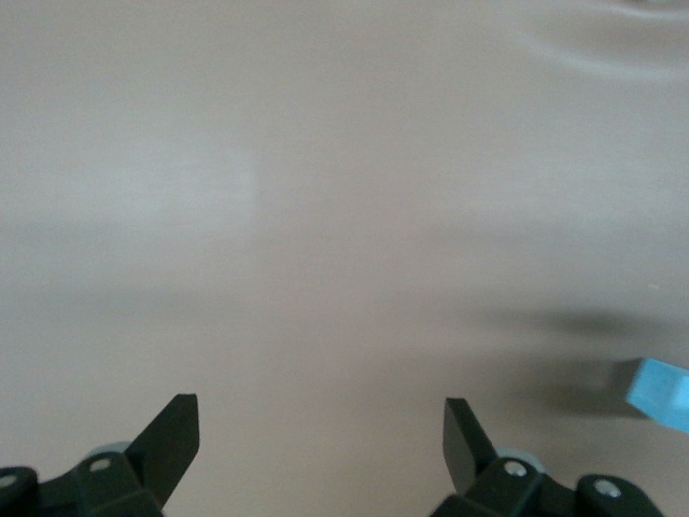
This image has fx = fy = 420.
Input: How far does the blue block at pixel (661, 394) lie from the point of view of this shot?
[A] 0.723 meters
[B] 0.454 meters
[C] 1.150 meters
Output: [B]
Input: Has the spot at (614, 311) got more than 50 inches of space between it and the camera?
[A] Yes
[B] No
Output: [B]
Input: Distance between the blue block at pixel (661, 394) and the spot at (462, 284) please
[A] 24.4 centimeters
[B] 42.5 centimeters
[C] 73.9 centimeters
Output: [A]
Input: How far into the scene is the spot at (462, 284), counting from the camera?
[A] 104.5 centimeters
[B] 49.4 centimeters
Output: [B]
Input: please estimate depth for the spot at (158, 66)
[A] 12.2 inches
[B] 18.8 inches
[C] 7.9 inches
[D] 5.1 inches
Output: [B]
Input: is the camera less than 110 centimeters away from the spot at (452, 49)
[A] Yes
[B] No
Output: [A]
